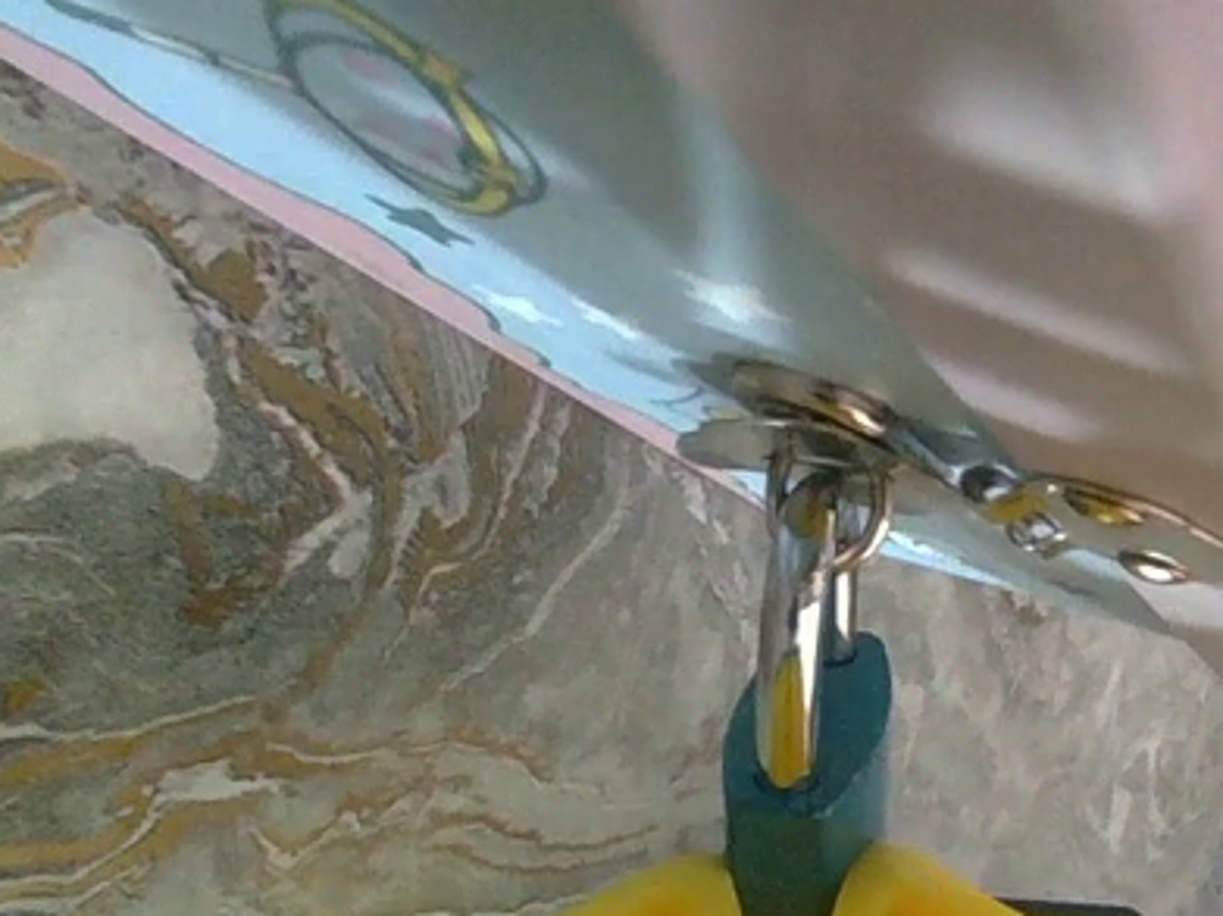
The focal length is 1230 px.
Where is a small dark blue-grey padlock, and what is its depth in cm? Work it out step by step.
Location: (805, 736)
Endpoints: (723, 768), (882, 775)
Size in pixels = √((882 - 723)² + (775 - 768)²) = 159 px
Real size ≈ 1.2 cm
Distance = focal length · real size / size in pixels = 1230 · 1.2 / 159 = 9.3 cm
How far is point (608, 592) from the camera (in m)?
0.142
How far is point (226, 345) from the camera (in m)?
0.093
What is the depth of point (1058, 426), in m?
0.070
